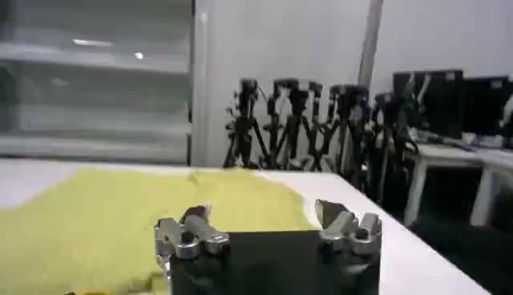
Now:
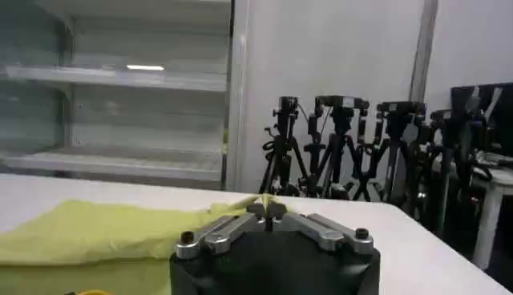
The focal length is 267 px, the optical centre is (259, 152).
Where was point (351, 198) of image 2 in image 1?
[307, 171]
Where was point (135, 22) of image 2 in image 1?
out of view
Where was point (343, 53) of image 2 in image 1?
[300, 37]
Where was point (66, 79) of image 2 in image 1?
[12, 56]
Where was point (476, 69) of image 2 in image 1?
[414, 56]
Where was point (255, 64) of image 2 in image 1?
[215, 45]
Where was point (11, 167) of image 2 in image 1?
out of view
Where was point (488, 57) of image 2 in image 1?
[423, 46]
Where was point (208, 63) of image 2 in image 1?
[168, 43]
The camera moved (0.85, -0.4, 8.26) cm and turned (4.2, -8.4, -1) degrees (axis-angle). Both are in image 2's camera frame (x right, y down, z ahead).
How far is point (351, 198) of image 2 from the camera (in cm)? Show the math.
Same point in image 1: (307, 171)
Lens distortion: small
Corrected for the turn = (307, 171) rotated by (-4.2, 8.4, 1) degrees = (349, 193)
Parallax in y = 193 − 198 = -5 px, too small to triangulate
Estimated depth ≈ 136.1 cm
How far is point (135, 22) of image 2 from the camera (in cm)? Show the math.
Same point in image 1: out of view, so can't triangulate
Estimated depth ≈ 141.4 cm
